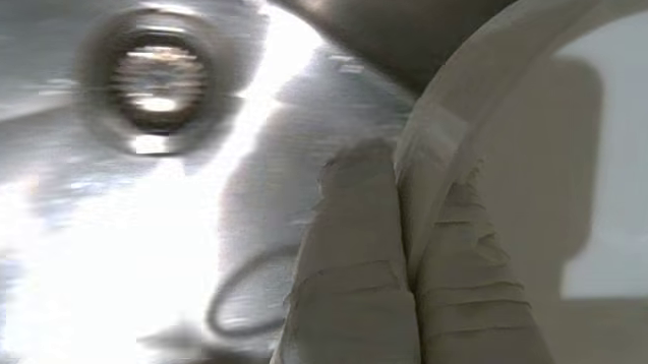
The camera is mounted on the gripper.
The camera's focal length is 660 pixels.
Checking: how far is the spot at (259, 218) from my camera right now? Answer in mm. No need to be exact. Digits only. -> 524
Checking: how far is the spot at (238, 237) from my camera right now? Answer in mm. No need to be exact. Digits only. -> 521
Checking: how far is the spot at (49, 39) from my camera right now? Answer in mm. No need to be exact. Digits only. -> 523
